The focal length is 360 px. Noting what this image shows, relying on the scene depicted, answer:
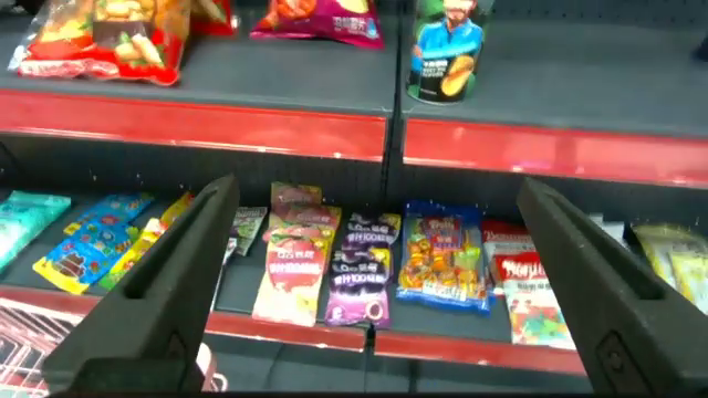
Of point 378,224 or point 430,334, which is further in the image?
point 378,224

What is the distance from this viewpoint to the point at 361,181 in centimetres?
75.7

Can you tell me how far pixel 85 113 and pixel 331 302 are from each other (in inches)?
17.03

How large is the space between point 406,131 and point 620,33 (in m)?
0.402

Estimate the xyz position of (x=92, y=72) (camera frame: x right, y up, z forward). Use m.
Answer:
(-0.263, 0.134, 0.368)

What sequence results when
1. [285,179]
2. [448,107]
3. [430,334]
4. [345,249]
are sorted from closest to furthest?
[448,107], [430,334], [345,249], [285,179]

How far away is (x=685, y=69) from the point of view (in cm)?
41.8

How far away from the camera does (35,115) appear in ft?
1.206

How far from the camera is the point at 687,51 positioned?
45.4 centimetres

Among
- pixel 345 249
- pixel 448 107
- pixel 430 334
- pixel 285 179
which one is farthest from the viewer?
pixel 285 179

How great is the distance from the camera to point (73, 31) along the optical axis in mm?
368

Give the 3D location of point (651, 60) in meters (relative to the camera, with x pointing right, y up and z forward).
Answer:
(0.363, 0.175, 0.436)

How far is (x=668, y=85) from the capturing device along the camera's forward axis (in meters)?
0.385

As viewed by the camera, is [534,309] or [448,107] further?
[534,309]

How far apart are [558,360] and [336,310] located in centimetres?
37.9

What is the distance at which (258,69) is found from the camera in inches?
15.39

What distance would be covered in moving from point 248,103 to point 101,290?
1.792ft

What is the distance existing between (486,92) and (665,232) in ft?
2.211

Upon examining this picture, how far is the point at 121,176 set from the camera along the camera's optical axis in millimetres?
832

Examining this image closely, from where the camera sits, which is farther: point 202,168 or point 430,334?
point 202,168

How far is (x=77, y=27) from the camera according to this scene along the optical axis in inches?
14.51

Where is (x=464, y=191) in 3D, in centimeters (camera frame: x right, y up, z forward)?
(23.2, 2.6, 74.7)

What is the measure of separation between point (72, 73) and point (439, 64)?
365 millimetres
